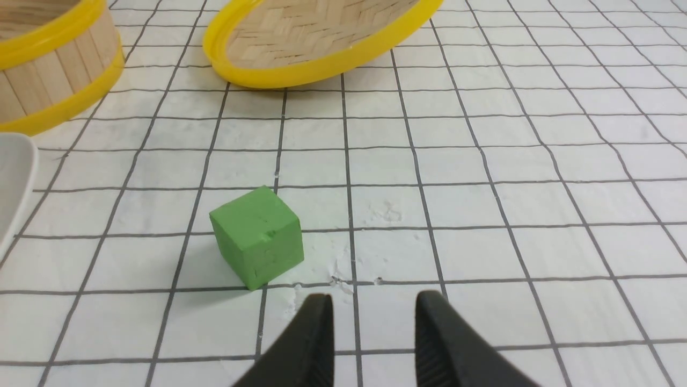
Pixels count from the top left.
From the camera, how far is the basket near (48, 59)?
34 cm
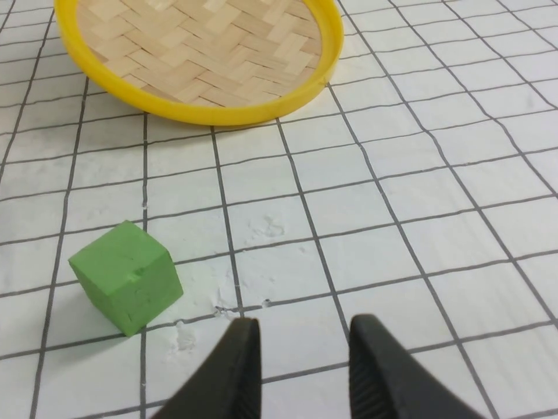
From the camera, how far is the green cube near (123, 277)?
24 cm
